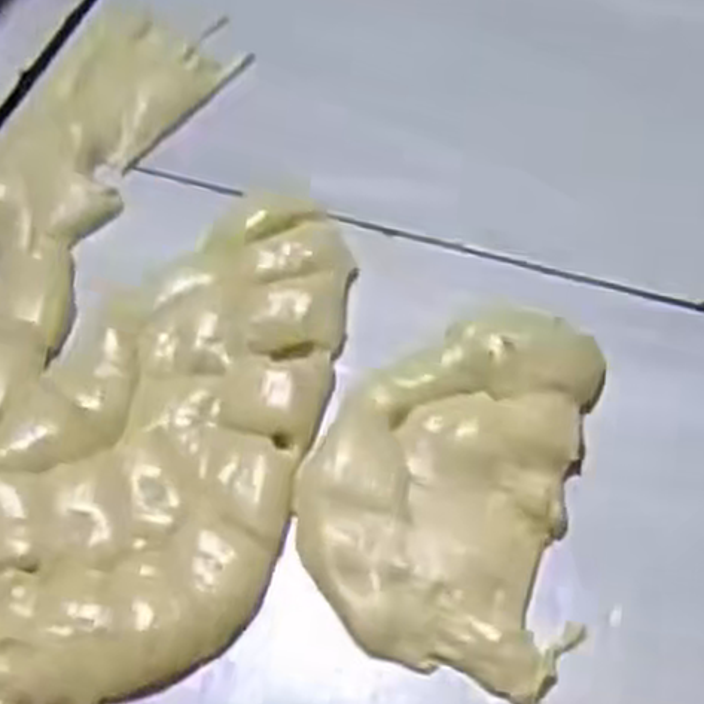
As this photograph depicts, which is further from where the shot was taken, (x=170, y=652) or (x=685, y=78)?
(x=685, y=78)

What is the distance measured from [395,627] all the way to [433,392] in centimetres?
10.0

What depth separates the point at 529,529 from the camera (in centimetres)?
45.9

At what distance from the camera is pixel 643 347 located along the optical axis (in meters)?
0.492

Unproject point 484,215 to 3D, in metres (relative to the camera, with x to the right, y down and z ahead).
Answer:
(0.065, -0.067, 0.579)

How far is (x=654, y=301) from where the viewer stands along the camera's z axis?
50.2cm

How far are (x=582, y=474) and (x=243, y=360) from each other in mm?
153

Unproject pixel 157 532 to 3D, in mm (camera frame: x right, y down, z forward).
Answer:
(-76, 70, 474)

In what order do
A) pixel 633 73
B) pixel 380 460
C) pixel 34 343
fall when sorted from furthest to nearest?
pixel 633 73, pixel 34 343, pixel 380 460

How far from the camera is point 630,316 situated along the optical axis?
0.499 metres

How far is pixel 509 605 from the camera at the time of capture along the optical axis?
0.444 metres

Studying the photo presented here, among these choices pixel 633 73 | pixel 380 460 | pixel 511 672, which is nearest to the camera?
pixel 511 672

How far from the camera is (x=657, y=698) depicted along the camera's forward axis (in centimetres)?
42.5

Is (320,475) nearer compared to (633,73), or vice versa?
(320,475)

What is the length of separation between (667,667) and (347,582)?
0.124m

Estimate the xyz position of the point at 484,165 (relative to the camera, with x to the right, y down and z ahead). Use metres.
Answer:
(0.066, -0.093, 0.585)

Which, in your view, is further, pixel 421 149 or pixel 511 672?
pixel 421 149

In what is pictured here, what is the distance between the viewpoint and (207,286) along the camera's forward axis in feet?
1.781

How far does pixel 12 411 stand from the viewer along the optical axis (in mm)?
518

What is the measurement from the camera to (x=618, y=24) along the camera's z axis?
61.4 centimetres

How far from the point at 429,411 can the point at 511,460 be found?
40 millimetres

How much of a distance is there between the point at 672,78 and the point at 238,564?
329mm

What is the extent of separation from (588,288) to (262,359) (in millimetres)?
145
